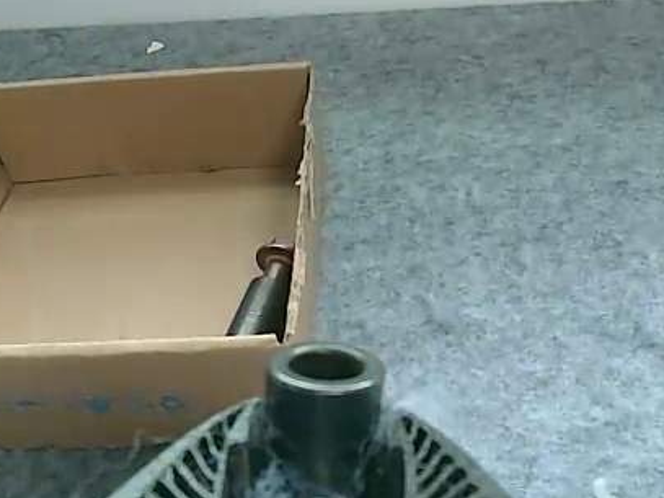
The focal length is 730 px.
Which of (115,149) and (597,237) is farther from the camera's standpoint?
(115,149)

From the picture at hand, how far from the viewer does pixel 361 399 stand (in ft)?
0.36

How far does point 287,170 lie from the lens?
353 millimetres

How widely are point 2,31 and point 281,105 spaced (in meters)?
0.26

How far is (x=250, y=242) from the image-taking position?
0.32 m

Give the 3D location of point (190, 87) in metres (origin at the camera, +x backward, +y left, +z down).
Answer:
(-0.330, 0.062, -0.071)

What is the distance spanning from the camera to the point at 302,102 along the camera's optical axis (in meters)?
0.33

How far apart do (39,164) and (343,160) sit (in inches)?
5.66

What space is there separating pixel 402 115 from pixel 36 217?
0.18m

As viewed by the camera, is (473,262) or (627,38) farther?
(627,38)

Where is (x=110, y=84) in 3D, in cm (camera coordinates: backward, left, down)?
(-33.2, 9.7, -7.2)

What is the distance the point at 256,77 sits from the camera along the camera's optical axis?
32.5 centimetres

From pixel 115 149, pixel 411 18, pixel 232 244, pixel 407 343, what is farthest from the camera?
pixel 411 18

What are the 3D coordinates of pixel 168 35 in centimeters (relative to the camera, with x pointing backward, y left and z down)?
(-46.1, 9.9, -13.0)

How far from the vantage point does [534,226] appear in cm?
30.6

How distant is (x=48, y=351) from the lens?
0.714 ft

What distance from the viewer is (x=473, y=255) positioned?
299 mm

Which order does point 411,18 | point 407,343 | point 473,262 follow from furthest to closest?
point 411,18
point 473,262
point 407,343

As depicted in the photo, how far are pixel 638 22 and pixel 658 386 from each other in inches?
9.37

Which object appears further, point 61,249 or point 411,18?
point 411,18

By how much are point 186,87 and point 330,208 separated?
0.08 metres

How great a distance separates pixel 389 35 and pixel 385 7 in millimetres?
28

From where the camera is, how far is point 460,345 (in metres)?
0.27
